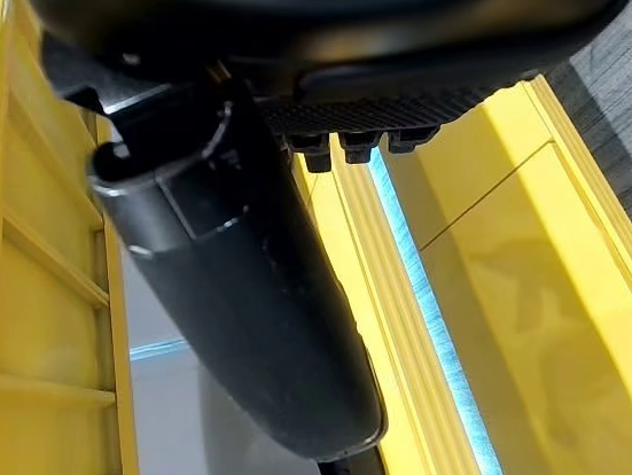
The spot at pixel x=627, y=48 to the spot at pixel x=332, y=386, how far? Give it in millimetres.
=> 924 mm.
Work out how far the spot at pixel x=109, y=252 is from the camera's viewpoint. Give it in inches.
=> 28.1 in.
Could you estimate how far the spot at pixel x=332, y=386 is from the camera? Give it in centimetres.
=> 7.1 cm.
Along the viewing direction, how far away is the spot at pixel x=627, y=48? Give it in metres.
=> 0.660 m.
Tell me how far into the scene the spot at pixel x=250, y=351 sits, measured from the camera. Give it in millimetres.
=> 63 mm.
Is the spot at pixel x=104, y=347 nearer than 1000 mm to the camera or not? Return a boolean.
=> True
